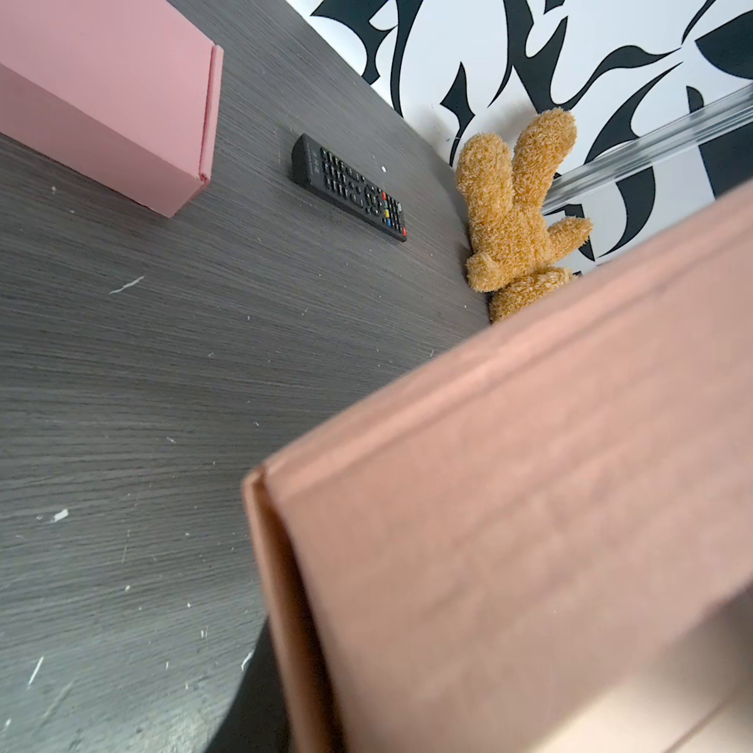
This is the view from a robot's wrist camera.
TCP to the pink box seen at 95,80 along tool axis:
0.183 m
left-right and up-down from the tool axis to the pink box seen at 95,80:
Left: 0.111 m / up: 0.110 m
